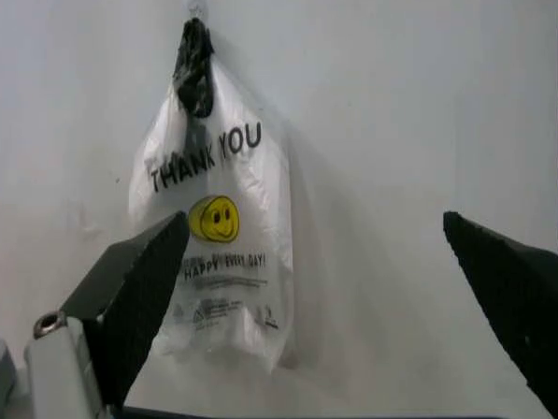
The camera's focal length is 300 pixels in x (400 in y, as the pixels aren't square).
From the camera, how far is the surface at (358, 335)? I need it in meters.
Depth: 0.506 meters.
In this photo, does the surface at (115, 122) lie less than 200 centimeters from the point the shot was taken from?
Yes.
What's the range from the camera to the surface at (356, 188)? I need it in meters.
Somewhere near 0.476 meters.
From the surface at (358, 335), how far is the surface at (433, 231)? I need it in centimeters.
The distance is about 17.6 centimeters.
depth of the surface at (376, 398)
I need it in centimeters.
That's 51.2 centimeters.
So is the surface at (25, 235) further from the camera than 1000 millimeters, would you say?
No.
